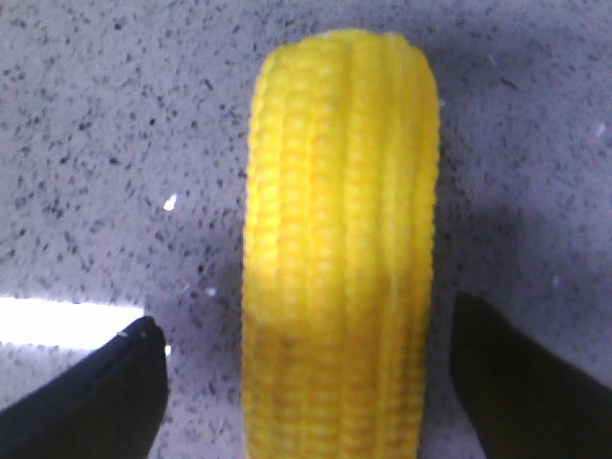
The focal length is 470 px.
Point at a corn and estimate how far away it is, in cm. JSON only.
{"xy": [342, 139], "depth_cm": 10.8}
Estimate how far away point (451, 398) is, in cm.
15.6
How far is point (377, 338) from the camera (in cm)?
11.0
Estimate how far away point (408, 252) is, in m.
0.11
